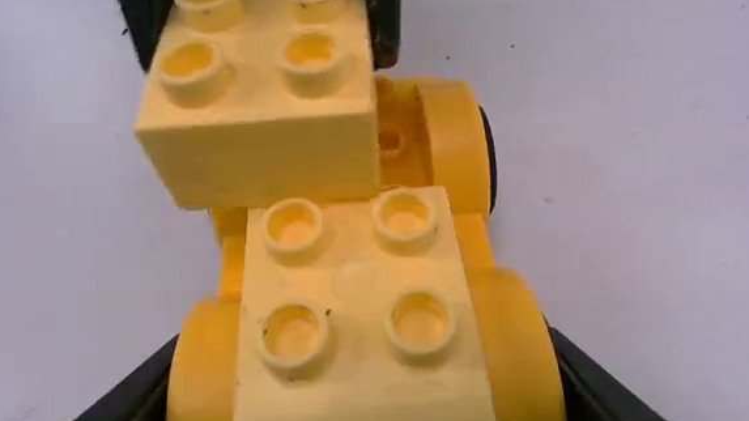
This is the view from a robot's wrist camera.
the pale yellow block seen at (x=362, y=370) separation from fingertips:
3.1 cm
